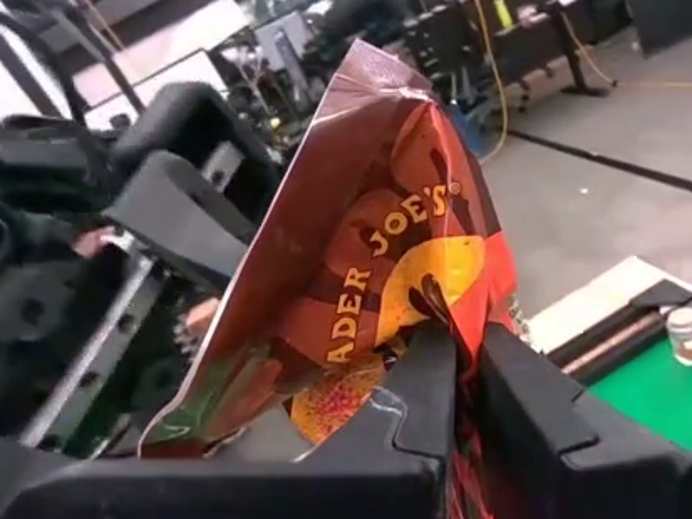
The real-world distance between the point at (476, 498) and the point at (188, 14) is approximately 4.91 m.
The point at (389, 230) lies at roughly 0.11 m from the camera.
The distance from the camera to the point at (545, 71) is 4.89 m.
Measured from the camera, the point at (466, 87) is 4.42 m away.
